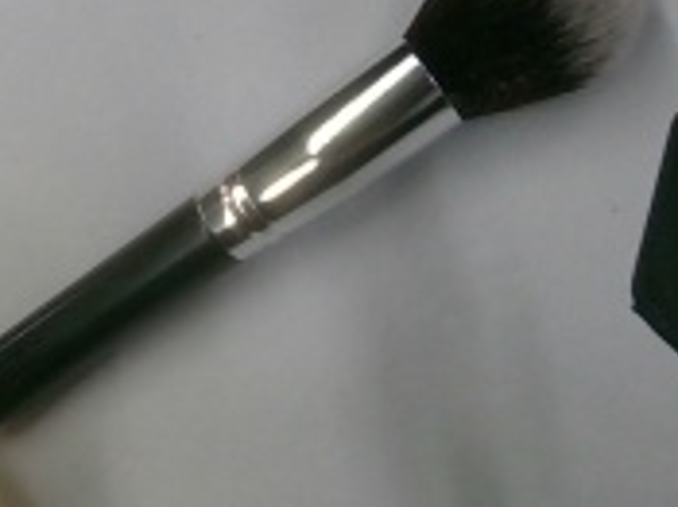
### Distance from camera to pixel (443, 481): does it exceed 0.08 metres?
Yes.

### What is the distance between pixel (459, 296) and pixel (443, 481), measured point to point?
Approx. 0.035 metres.

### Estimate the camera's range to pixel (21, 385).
Approx. 0.179 metres.

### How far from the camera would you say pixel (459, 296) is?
Approx. 0.168 metres.

